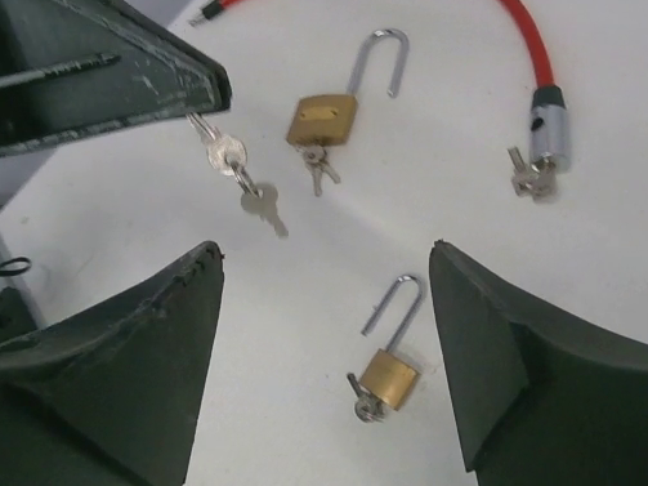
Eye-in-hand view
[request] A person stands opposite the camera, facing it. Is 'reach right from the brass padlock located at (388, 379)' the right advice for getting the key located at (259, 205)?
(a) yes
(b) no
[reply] a
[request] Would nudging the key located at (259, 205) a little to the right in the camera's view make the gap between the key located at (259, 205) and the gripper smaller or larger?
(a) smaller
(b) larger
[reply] a
